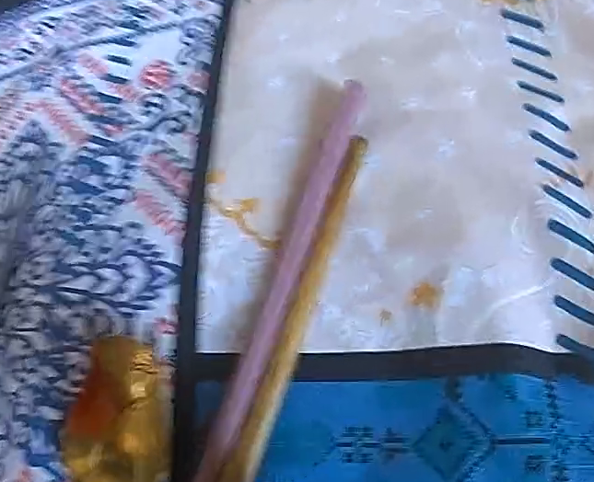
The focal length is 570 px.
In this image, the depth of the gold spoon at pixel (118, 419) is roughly 132 mm.
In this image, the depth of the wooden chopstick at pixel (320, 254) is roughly 149 mm.
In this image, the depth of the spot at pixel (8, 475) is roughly 143 mm.
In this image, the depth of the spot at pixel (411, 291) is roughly 141 mm.
